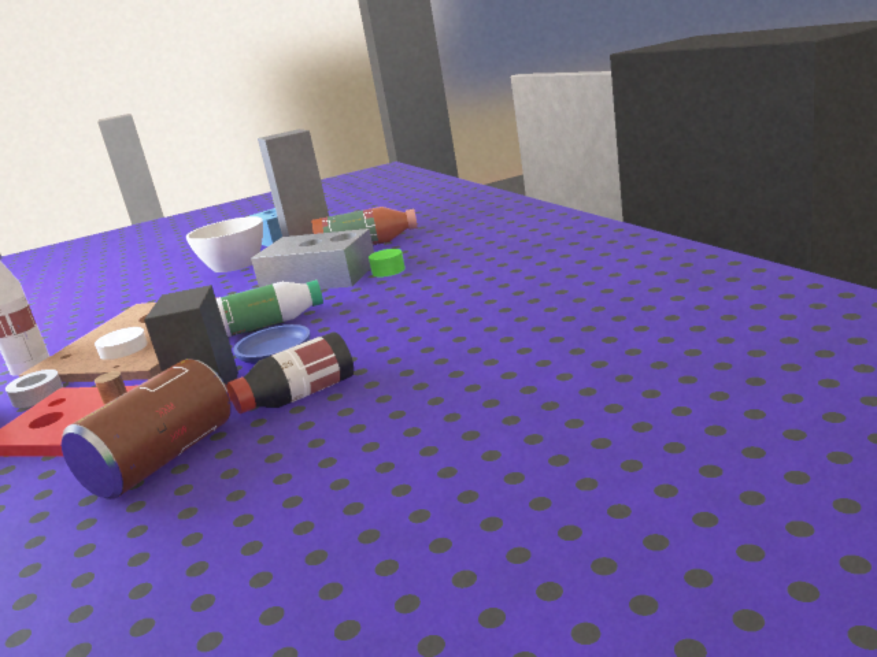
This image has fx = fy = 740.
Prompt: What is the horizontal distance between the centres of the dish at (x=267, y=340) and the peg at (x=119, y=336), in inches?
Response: 8 in

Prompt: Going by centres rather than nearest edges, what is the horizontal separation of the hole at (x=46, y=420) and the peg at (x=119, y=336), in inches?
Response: 7 in

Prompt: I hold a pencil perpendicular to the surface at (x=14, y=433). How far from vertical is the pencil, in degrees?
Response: 0 deg

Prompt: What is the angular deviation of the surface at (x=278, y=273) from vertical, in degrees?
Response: 0 deg

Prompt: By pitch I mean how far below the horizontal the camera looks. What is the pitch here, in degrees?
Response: 22 deg

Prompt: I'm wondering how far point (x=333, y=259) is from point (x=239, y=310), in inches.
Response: 6 in

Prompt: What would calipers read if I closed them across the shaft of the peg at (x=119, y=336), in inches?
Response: 2 in

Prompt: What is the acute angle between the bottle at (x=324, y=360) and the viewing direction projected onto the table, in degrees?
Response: 60 deg

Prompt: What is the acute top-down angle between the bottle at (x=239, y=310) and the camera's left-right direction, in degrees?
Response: 19 deg

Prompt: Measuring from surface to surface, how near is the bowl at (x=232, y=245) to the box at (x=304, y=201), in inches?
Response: 1 in

